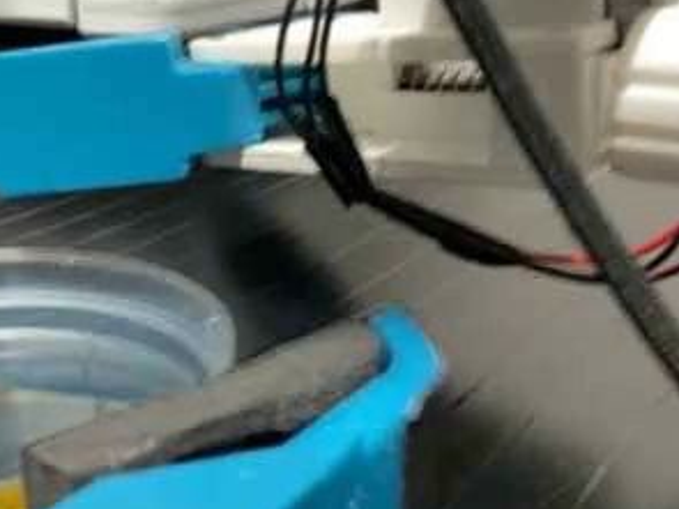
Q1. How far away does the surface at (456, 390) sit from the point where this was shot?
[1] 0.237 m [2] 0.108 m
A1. 1

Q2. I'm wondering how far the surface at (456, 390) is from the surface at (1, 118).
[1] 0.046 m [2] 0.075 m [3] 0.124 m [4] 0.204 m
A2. 3

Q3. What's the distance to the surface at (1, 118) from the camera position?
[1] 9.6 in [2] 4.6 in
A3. 1

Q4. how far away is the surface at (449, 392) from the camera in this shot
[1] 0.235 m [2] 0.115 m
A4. 1

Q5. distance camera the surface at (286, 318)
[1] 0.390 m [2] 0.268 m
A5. 2

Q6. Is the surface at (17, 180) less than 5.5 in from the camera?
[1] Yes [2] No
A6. 2

